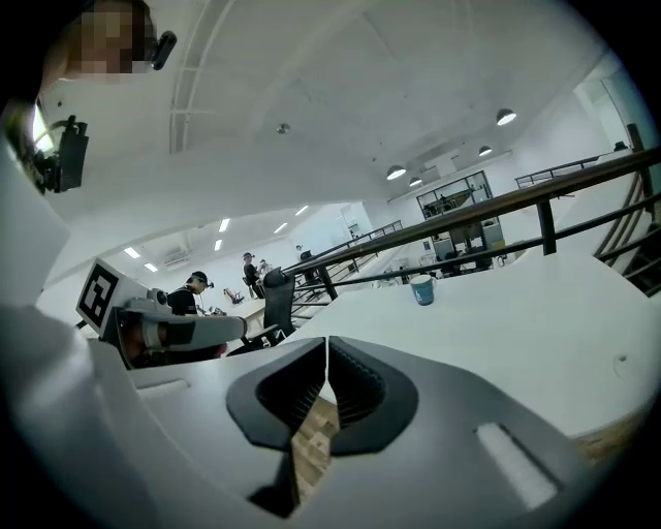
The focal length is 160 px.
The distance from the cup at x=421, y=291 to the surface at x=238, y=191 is 283.1 cm.
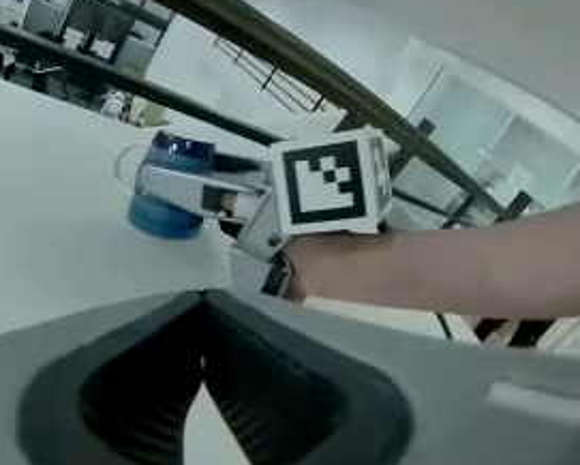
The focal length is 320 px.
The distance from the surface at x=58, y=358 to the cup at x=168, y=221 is 23.7 cm.
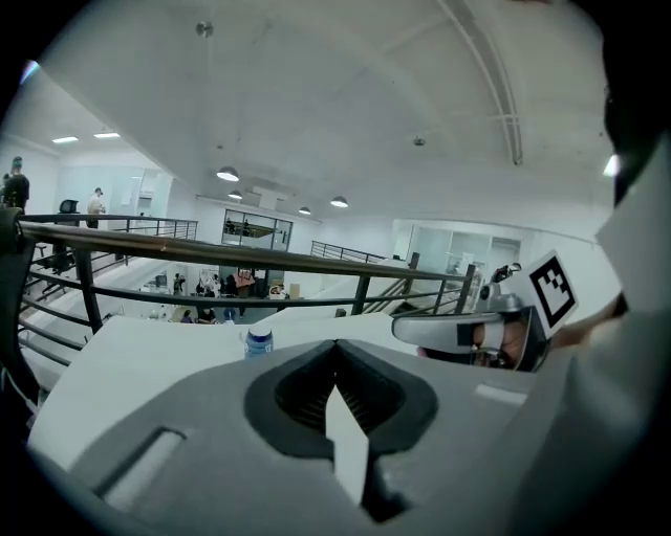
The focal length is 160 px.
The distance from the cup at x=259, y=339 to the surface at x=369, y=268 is 70.5 cm.
